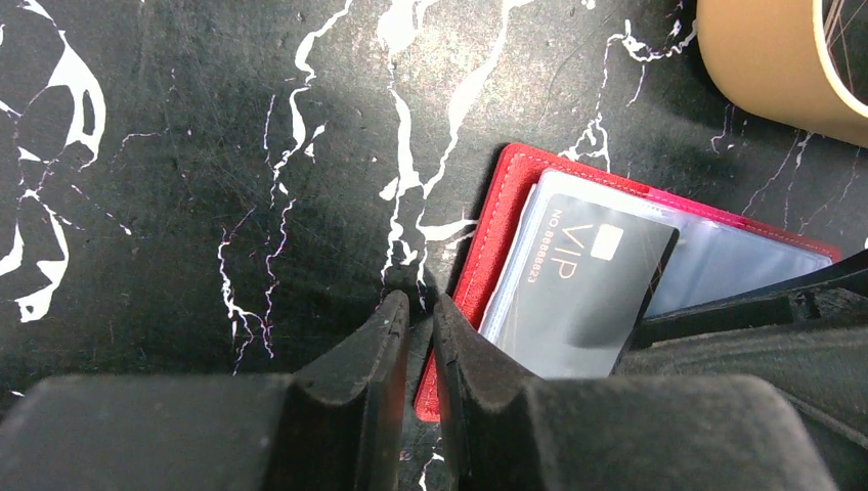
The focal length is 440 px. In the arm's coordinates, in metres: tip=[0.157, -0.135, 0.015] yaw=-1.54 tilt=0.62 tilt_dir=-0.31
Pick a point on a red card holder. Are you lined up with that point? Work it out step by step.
Red card holder: pixel (522, 163)
Spot straight below the gripper: (417, 299)
Offset right in the image ≈ 0.033 m
Offset up in the image ≈ 0.046 m
Image right, in the arm's axes = (cos(yaw), sin(yaw)) = (cos(-1.54), sin(-1.54)) = (0.031, -1.000)
Image up, in the arm's axes = (-sin(yaw), cos(yaw)) = (1.000, 0.031)
Move = offset right × image right + offset up × image up = 0.033 × (0.031, -1.000) + 0.046 × (1.000, 0.031) = (0.047, -0.032) m
Target = tip + move = (0.157, -0.135) + (0.047, -0.032) = (0.204, -0.167) m
Distance to move = √(0.047² + (-0.032)²) = 0.057 m
Lined up (within 0.02 m)? 0.057 ≥ 0.02, so no
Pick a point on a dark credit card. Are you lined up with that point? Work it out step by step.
Dark credit card: pixel (601, 251)
Spot straight below the gripper: (417, 299)
Offset right in the image ≈ 0.065 m
Offset up in the image ≈ 0.016 m
Image right, in the arm's axes = (cos(yaw), sin(yaw)) = (cos(-1.54), sin(-1.54)) = (0.031, -1.000)
Image up, in the arm's axes = (-sin(yaw), cos(yaw)) = (1.000, 0.031)
Move = offset right × image right + offset up × image up = 0.065 × (0.031, -1.000) + 0.016 × (1.000, 0.031) = (0.018, -0.065) m
Target = tip + move = (0.157, -0.135) + (0.018, -0.065) = (0.175, -0.200) m
Distance to move = √(0.018² + (-0.065)²) = 0.067 m
Lined up (within 0.02 m)? 0.067 ≥ 0.02, so no
